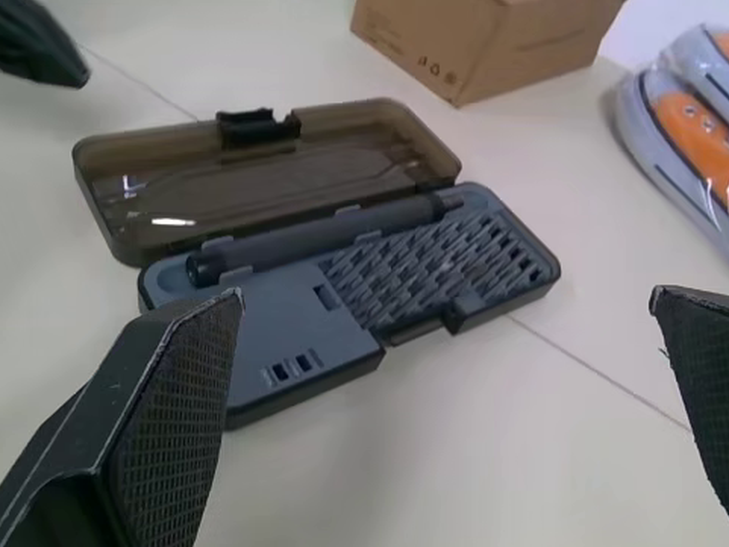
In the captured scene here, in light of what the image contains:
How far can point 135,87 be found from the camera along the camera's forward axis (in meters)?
0.365

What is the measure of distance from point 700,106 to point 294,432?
14.59 inches

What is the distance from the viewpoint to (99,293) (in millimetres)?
251

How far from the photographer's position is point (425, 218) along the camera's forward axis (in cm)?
31.2

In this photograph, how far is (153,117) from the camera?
13.74 inches

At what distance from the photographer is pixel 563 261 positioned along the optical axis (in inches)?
14.31

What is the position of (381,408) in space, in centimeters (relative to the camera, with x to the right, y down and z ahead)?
(0.7, 5.5, 24.6)

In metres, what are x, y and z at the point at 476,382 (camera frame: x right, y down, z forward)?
(0.051, 0.049, 0.271)

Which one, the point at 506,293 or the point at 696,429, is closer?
the point at 696,429

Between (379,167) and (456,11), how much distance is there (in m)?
0.142

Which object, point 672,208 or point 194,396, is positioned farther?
point 672,208

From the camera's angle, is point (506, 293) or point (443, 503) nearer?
point (443, 503)

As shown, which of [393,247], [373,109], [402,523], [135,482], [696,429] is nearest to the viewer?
[135,482]

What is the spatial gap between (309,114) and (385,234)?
0.353 ft

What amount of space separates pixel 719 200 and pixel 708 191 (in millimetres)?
10

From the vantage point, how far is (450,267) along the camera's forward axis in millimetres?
293

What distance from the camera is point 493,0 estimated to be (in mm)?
396

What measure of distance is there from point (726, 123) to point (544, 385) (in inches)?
10.00

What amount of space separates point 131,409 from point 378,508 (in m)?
0.171

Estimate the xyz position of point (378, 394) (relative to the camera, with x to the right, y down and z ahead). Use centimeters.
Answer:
(0.6, 5.0, 25.1)

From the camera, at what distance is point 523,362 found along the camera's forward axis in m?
0.289

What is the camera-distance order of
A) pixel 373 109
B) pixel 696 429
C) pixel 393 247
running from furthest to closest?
pixel 373 109, pixel 393 247, pixel 696 429

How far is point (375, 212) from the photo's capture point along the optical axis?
0.301 metres
